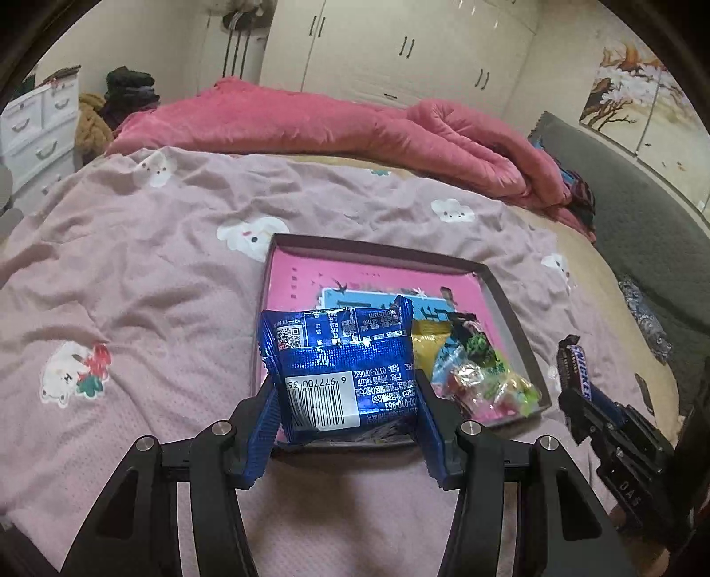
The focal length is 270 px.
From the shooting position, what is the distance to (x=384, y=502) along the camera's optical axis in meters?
0.171

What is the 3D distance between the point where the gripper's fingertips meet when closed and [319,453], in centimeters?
9.3

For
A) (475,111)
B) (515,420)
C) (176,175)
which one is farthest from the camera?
(475,111)

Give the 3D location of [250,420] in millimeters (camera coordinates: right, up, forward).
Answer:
(-33, -38, 80)

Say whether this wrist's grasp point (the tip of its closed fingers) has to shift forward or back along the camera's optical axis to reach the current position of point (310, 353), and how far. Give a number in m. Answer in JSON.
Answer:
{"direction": "back", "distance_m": 0.027}

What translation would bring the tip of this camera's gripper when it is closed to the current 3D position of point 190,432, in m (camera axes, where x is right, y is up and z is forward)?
(-0.113, -0.056, 0.026)

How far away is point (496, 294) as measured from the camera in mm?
346

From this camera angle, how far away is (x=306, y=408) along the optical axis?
0.309 feet

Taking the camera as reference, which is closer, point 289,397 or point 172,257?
point 289,397

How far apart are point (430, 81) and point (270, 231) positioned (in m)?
2.605

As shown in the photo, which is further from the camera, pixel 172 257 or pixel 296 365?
pixel 172 257

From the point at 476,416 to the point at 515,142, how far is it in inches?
38.42

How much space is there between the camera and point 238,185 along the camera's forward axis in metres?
0.359

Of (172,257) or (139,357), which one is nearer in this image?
(139,357)

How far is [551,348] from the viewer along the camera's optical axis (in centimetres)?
33.3

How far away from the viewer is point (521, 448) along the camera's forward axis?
0.216 feet

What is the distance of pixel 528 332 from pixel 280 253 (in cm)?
34.9

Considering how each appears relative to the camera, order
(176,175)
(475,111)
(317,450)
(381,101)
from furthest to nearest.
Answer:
1. (381,101)
2. (475,111)
3. (176,175)
4. (317,450)

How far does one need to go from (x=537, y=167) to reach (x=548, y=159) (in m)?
0.289

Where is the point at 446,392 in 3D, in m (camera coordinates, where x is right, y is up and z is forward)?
(0.089, -0.082, 0.234)

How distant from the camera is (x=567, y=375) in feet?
0.486

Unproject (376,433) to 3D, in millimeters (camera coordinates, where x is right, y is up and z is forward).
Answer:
(11, -52, 100)

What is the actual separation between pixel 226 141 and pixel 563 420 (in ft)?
2.527

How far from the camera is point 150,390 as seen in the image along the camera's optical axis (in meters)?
0.166

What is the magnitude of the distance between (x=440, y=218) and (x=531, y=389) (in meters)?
0.340

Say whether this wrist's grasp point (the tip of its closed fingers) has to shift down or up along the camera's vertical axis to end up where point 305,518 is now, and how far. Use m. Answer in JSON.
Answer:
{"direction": "down", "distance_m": 0.117}

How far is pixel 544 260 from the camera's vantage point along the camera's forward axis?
45.8cm
